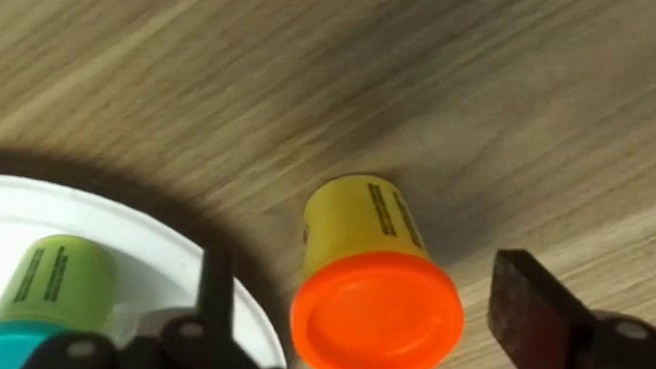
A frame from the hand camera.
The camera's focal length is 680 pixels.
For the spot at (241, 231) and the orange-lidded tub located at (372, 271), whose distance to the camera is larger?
the spot at (241, 231)
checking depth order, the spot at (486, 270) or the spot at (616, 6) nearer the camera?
the spot at (616, 6)
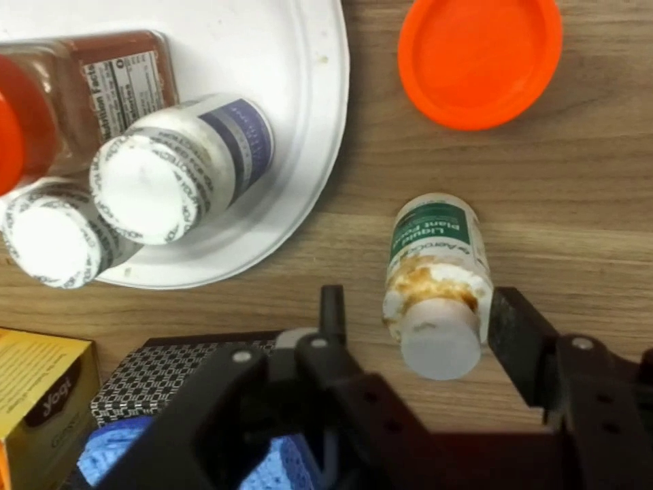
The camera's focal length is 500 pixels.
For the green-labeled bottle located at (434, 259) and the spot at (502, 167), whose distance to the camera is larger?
the spot at (502, 167)
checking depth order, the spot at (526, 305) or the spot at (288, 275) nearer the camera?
the spot at (526, 305)
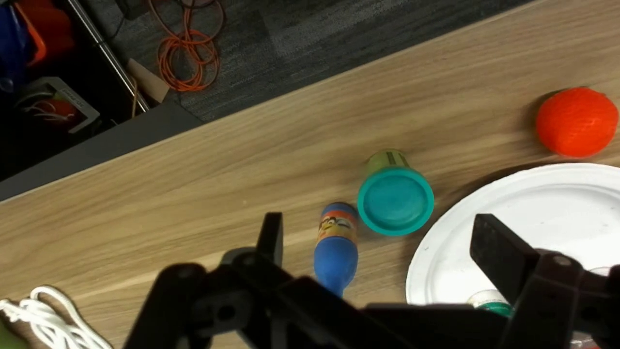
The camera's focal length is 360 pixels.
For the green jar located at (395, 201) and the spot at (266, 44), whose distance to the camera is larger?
the spot at (266, 44)
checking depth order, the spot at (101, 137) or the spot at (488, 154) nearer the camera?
the spot at (488, 154)
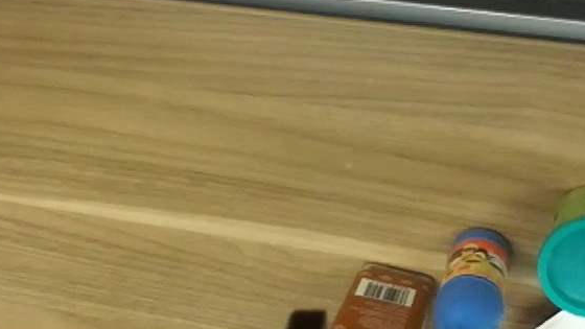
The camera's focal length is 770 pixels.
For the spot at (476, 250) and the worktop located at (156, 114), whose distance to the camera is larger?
the worktop located at (156, 114)
